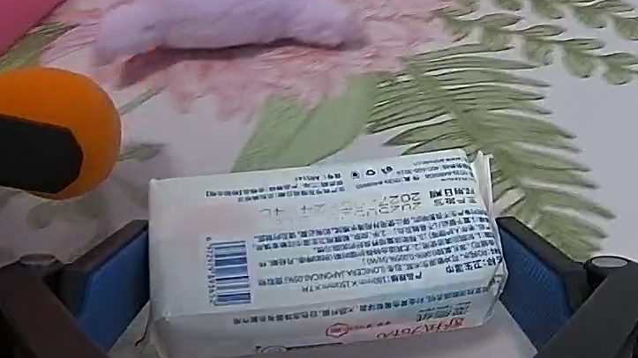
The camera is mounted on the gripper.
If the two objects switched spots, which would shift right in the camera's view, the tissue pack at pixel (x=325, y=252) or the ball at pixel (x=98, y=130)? The ball
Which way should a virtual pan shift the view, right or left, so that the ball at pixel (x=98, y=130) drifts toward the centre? Left
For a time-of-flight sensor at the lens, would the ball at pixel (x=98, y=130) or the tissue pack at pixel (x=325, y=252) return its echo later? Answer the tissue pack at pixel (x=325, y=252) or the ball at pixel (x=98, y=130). The ball
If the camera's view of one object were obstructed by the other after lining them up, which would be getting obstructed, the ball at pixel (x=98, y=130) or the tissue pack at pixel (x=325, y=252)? The ball
